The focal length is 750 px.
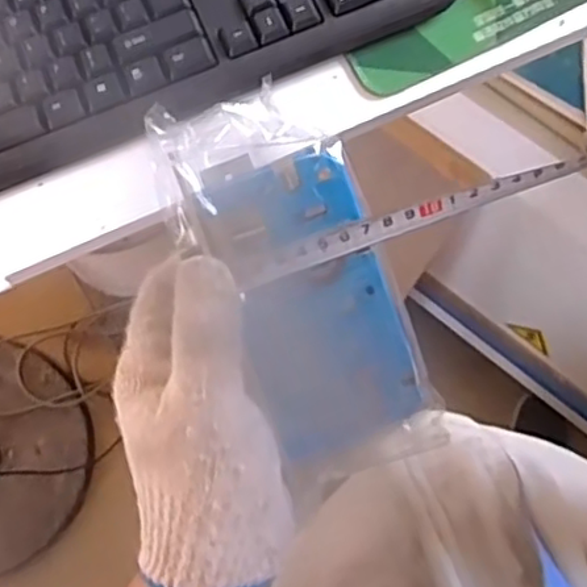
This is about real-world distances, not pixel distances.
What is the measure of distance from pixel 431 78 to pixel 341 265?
0.146 metres

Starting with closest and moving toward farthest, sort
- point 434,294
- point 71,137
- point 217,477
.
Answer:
point 217,477, point 71,137, point 434,294

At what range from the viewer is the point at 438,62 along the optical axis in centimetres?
41.9

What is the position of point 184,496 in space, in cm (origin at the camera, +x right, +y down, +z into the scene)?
(-4.4, 7.9, 31.1)

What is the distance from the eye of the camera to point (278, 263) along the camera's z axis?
33.0 cm

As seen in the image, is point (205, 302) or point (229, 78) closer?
point (205, 302)

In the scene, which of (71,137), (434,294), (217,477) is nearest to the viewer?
(217,477)

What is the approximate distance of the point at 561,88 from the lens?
2.571 feet

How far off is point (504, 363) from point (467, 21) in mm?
1032

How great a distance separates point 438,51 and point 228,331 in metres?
0.219

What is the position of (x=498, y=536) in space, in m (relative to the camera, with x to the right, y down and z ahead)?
(0.094, 0.110, 0.369)

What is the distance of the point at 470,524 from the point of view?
381mm

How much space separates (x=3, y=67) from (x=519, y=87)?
550 mm

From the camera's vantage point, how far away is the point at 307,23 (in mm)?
405

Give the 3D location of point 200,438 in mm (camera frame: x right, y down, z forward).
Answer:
(-37, 56, 308)

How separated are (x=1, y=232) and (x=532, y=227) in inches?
34.00

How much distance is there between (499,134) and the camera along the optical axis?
35.03 inches

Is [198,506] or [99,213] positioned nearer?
[198,506]

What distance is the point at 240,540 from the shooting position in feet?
1.055

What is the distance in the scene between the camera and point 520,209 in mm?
1090

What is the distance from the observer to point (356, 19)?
0.407m

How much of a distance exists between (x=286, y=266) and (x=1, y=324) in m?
1.401
